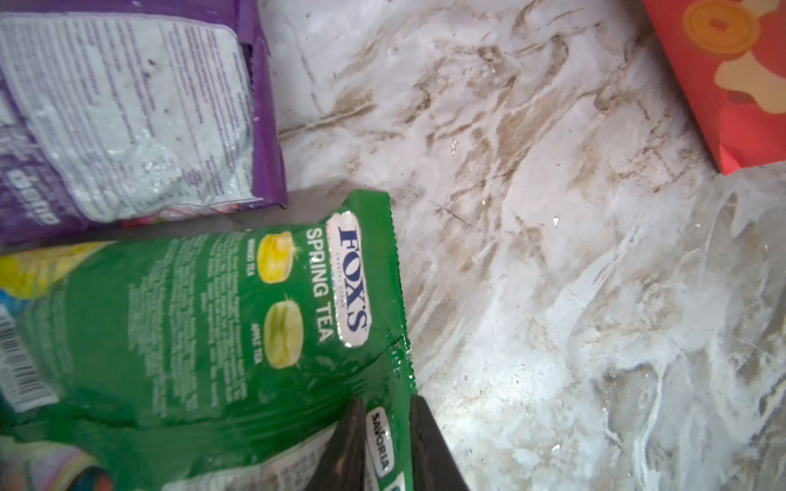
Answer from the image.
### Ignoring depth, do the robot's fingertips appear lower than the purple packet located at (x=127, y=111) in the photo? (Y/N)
Y.

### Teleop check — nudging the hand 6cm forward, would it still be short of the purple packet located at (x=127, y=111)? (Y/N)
N.

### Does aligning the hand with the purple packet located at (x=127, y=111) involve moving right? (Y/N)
N.

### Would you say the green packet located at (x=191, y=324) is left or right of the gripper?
left

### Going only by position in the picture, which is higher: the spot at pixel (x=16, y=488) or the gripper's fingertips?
The gripper's fingertips.

